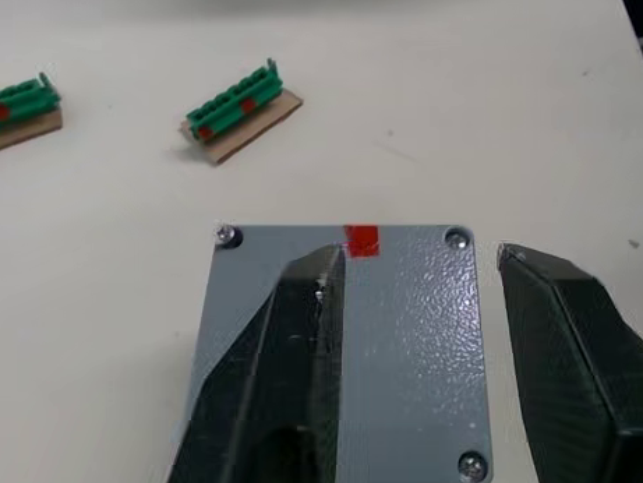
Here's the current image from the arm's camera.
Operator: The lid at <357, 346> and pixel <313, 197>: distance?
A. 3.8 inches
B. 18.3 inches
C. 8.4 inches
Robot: A.
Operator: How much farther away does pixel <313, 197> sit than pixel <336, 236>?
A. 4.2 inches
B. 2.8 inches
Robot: B.
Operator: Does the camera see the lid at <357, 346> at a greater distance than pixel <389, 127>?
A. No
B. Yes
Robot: A.
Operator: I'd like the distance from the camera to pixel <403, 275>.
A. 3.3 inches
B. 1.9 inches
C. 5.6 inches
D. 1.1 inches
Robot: C.
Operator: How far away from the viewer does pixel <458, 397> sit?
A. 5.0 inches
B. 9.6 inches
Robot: A.
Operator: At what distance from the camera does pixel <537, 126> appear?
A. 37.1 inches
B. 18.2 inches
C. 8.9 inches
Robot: C.
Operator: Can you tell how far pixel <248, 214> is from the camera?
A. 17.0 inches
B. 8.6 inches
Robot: B.
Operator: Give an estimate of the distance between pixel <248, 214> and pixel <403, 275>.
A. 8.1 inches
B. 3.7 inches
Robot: B.
